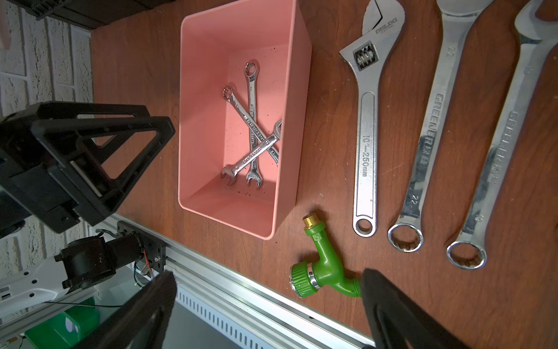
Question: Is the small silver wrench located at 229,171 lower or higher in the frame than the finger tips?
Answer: higher

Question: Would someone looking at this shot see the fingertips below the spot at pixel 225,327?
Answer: no

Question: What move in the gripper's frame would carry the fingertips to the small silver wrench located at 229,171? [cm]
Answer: left 7.2 cm, down 5.6 cm, forward 22.8 cm

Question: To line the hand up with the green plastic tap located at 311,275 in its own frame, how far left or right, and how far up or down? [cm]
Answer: right 4.8 cm, down 13.0 cm

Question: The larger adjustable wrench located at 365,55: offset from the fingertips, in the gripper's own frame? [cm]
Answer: right 9.9 cm, up 9.9 cm, forward 18.1 cm

